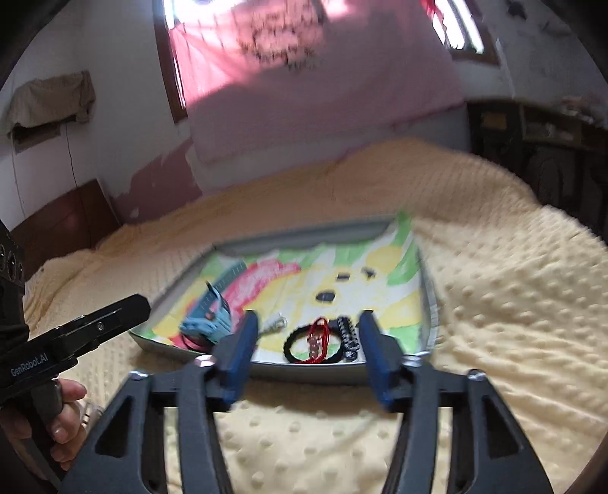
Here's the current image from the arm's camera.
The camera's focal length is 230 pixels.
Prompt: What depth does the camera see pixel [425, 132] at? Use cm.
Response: Approximately 84.9 cm.

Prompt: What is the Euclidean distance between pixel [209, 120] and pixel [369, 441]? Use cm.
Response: Approximately 128.1 cm.

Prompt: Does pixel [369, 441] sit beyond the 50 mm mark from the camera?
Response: Yep.

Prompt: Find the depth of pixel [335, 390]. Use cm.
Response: Approximately 15.0 cm.

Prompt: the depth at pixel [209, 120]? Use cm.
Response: Approximately 95.8 cm.

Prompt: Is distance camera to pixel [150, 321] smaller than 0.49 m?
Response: Yep.

